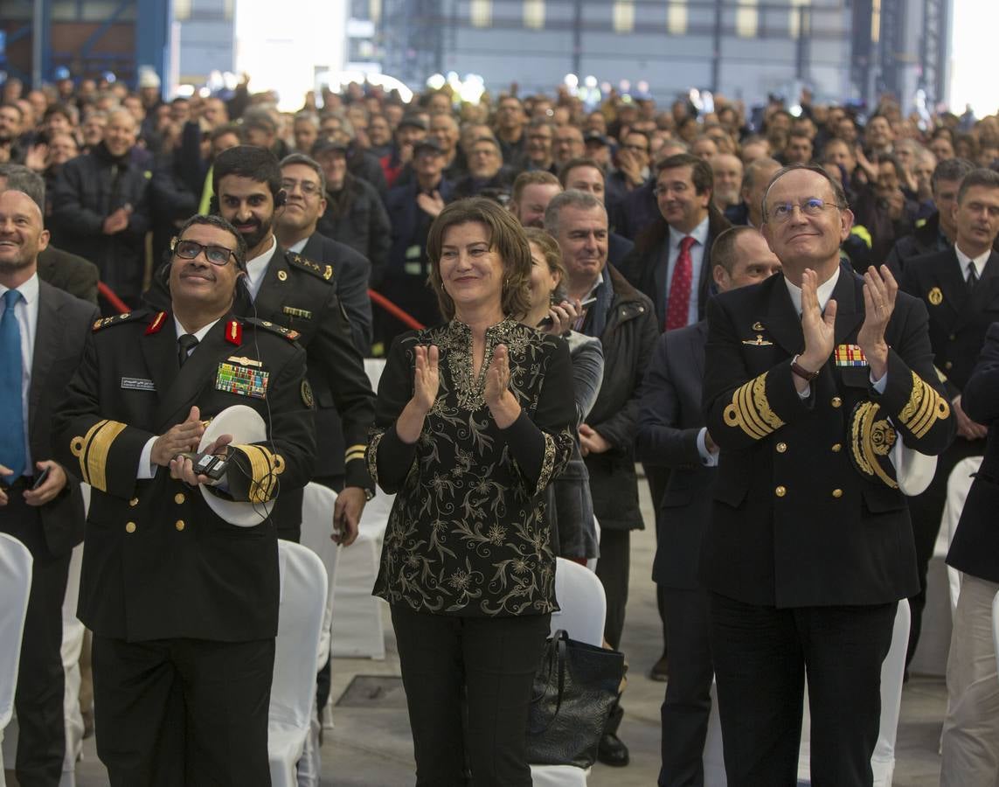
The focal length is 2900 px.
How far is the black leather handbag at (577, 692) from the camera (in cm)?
758.7
